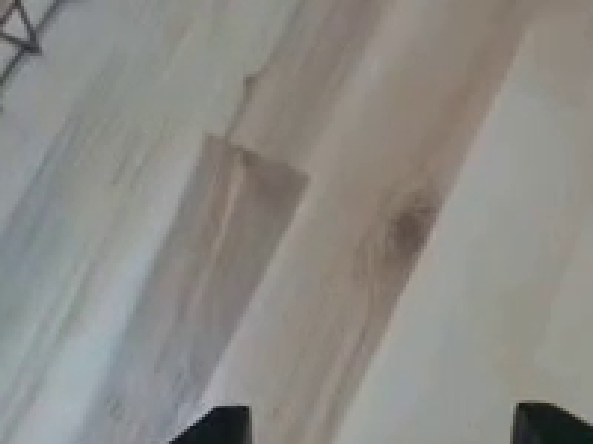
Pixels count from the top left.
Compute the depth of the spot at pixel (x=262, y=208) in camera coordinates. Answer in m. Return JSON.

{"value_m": 0.32}

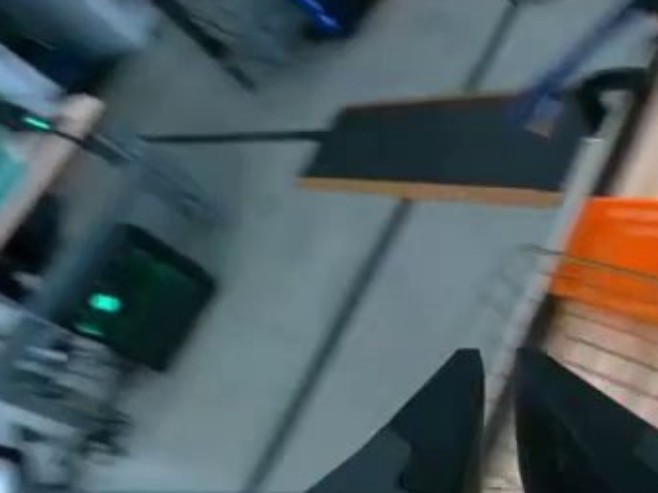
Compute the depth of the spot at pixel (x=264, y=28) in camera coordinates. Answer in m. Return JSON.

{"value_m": 3.73}

